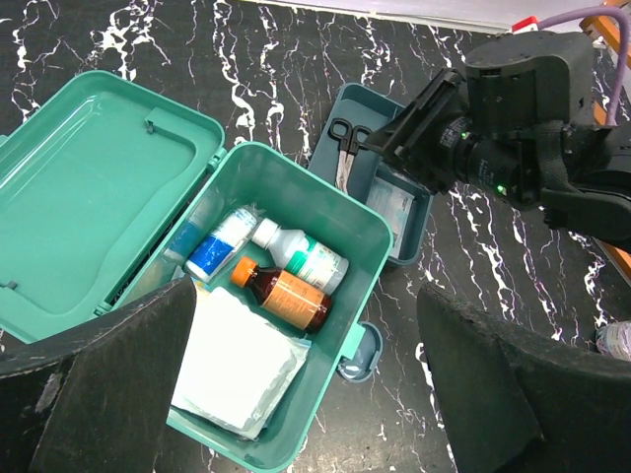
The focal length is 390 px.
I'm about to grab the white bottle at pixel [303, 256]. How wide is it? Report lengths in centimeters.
4.0 cm
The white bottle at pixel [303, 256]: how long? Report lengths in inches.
3.9 in
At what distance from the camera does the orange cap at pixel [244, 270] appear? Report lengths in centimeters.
37.3 cm
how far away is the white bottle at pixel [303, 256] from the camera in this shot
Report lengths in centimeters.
38.5 cm
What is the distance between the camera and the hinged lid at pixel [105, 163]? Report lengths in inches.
13.5 in
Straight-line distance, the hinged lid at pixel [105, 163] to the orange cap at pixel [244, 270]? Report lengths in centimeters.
15.7 cm
